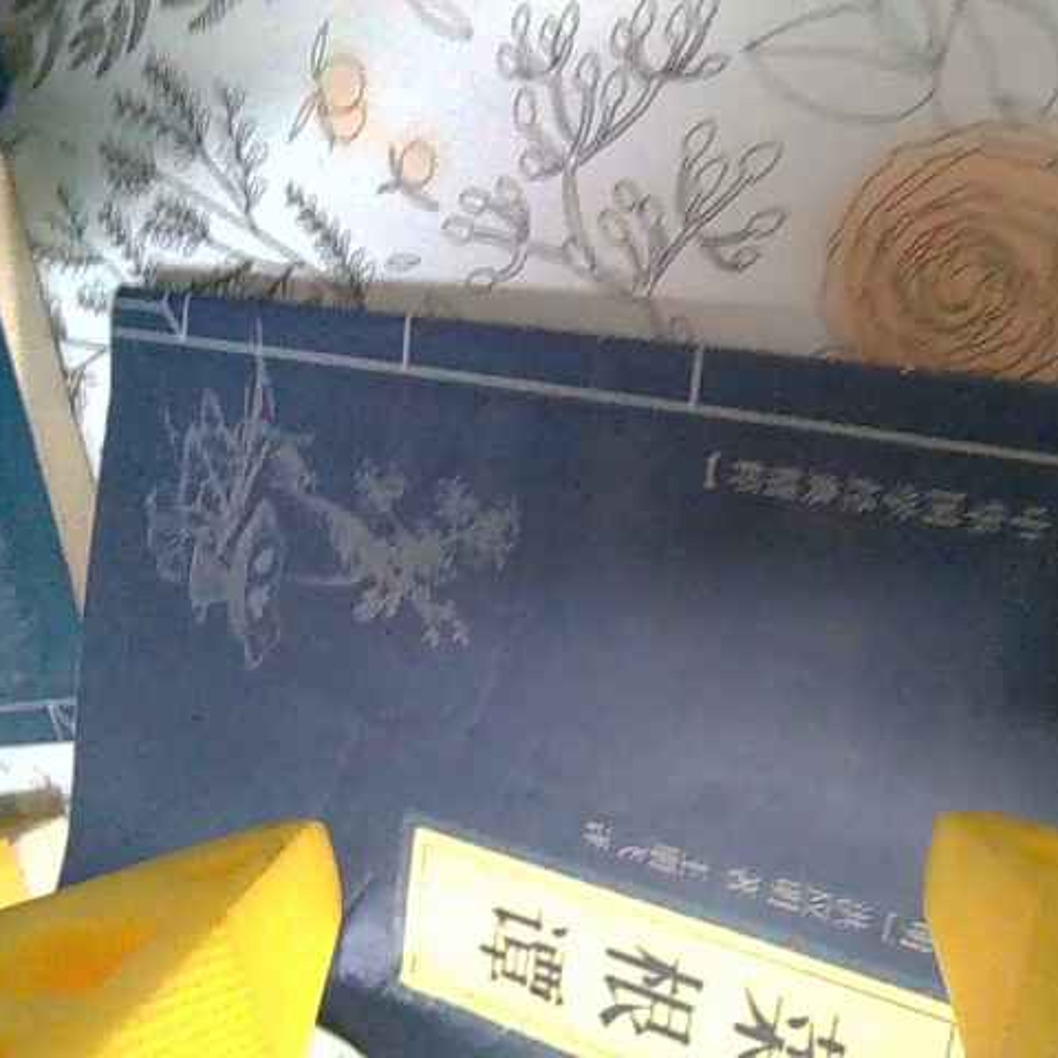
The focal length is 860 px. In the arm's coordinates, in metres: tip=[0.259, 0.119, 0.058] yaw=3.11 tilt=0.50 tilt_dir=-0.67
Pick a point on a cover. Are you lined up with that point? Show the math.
Cover: pixel (660, 664)
Where the gripper would land: (729, 734)
Offset right in the picture ~ -0.010 m
Offset up in the picture ~ 0.010 m
Picture right, in the arm's axes = (cos(yaw), sin(yaw)) = (cos(3.11), sin(3.11)) = (-1.000, 0.032)
Picture up, in the arm's axes = (-sin(yaw), cos(yaw)) = (-0.032, -1.000)
Move = offset right * picture right + offset up * picture up = -0.010 * (-1.000, 0.032) + 0.010 * (-0.032, -1.000) = (0.010, -0.010) m
Target = tip + move = (0.259, 0.119) + (0.010, -0.010) = (0.269, 0.109) m
Distance to move = sqrt(0.010**2 + (-0.010)**2) = 0.014 m
Lined up (within 0.02 m)? 0.014 < 0.02, so yes
